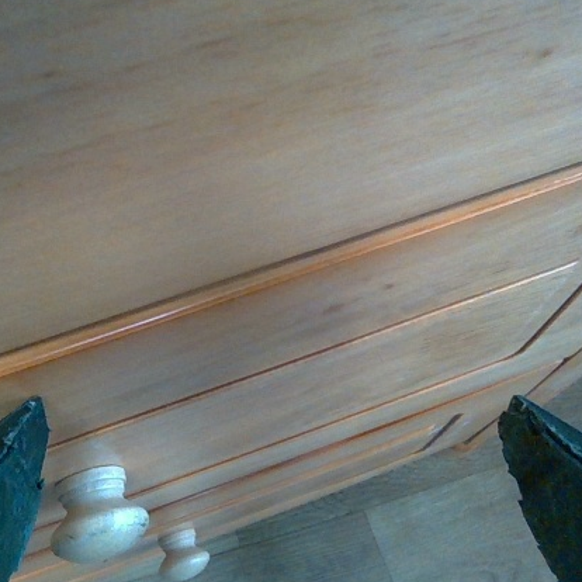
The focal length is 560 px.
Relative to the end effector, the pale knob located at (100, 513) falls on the left.
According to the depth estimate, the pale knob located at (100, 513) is 13 cm from the camera.
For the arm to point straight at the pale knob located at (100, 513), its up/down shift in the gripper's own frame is 4 cm down.
